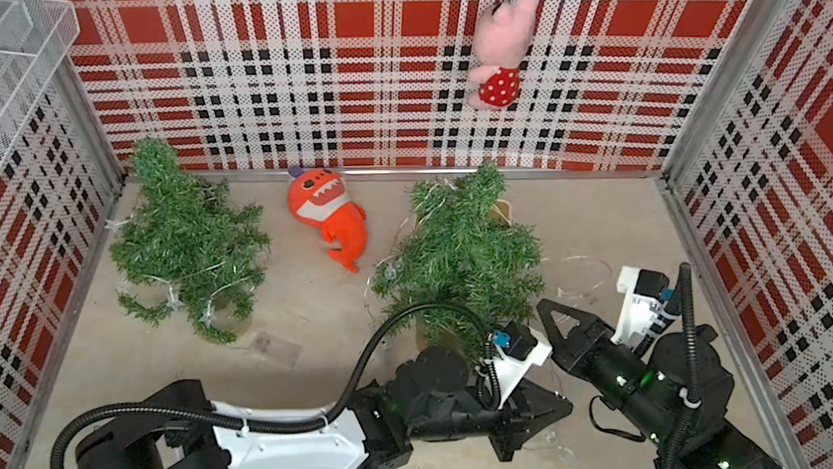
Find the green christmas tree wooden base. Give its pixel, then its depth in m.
(194, 248), 0.776 m
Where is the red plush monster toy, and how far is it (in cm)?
(321, 199), 108.8 cm
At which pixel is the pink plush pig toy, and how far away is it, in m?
(503, 35), 0.943 m
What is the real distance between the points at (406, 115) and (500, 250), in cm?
49.6
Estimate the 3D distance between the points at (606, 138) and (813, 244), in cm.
43.6
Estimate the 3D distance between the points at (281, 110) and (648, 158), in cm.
77.5
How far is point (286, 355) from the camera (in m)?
0.977
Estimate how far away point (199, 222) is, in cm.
77.3
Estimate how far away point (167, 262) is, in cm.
82.8
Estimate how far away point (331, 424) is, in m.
0.567
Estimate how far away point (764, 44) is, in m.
0.995
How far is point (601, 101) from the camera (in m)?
1.159
